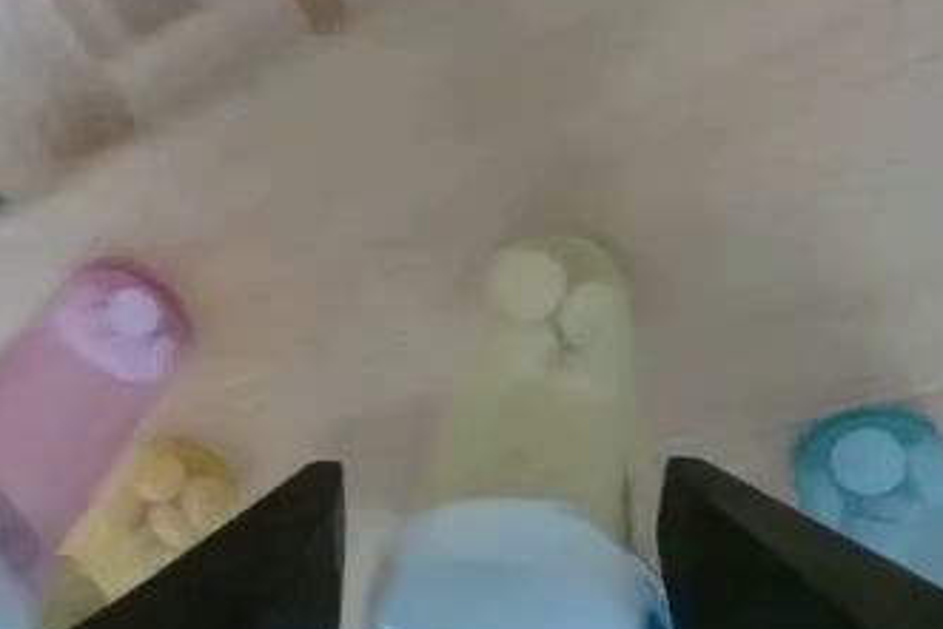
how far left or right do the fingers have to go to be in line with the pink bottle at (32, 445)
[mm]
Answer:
62 millimeters left
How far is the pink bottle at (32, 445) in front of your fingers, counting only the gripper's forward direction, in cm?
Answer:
1.4 centimeters
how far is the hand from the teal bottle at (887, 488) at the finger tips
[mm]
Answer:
60 millimeters
